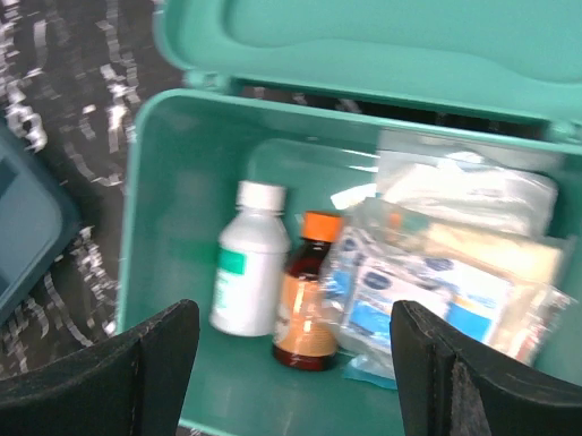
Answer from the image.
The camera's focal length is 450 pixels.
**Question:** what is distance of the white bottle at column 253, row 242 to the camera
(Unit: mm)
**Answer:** Estimated at 280 millimeters.

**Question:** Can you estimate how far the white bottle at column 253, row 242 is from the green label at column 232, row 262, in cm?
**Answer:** About 1.8 centimeters, straight-line.

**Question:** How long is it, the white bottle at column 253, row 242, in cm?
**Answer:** Probably 9.9 centimeters.

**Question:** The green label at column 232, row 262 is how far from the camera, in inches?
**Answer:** That's 11.1 inches.

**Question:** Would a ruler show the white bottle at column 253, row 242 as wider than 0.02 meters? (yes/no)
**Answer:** Yes.

